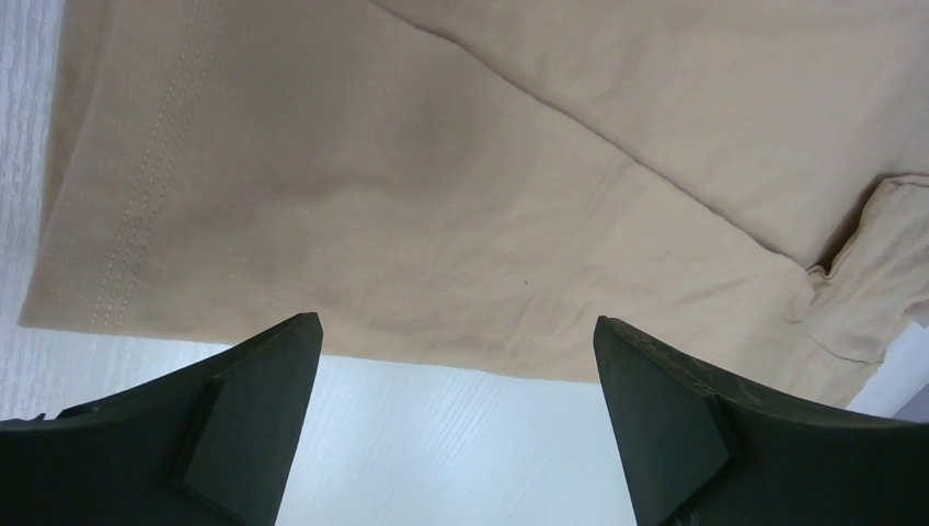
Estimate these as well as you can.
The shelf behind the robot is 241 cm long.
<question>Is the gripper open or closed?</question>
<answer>The gripper is open.</answer>
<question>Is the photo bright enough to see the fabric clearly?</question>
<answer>Yes, the lighting is bright enough to see the fabric clearly.</answer>
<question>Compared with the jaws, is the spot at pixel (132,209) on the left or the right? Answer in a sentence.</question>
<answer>For the spot at pixel (132,209), it's left.</answer>
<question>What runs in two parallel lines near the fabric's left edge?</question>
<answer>Stitching</answer>
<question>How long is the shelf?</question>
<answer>The shelf is 241 cm long.</answer>
